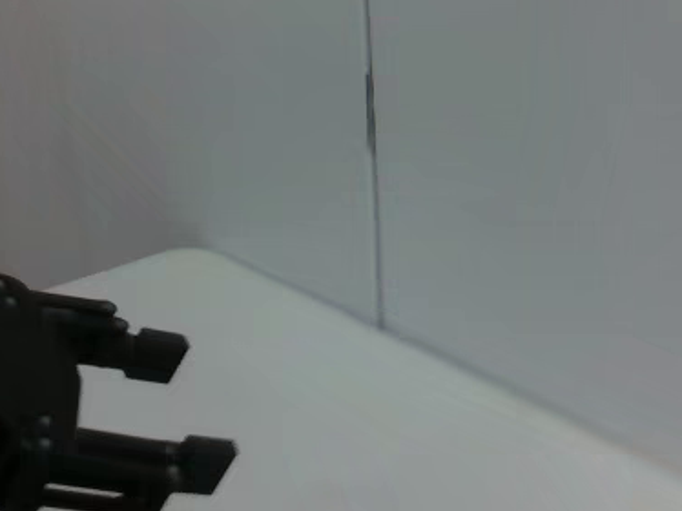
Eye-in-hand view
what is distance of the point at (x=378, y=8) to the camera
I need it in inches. About 23 in.
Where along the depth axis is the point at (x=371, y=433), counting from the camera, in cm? About 57 cm.
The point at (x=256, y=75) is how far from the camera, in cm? About 69 cm.
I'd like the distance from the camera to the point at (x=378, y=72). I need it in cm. About 60 cm.
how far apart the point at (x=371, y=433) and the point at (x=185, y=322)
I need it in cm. About 17 cm.
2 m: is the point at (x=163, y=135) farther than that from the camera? No.
